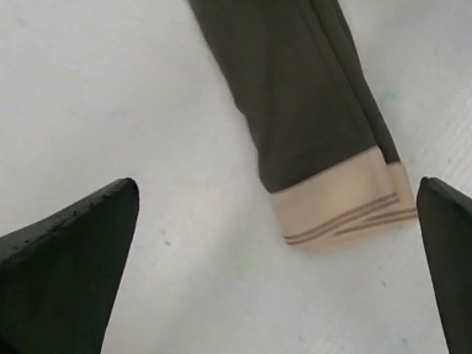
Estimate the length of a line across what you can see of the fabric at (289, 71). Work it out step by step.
True size ≈ 8.5 cm
Edges: (233, 96), (354, 44)
Size in the image = √((354 - 233)² + (96 - 44)²) = 132 px
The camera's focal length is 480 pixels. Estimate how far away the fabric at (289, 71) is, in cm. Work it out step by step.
Distance from the camera = focal length × true size / size in the image = 480 × 8.5 / 132 = 30.9 cm
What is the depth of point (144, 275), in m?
0.306
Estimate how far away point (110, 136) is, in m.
0.314
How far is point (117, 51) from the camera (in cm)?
31.9
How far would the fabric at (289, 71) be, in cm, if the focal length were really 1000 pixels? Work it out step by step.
Distance from the camera = focal length × true size / size in the image = 1000 × 8.5 / 132 = 64.4 cm
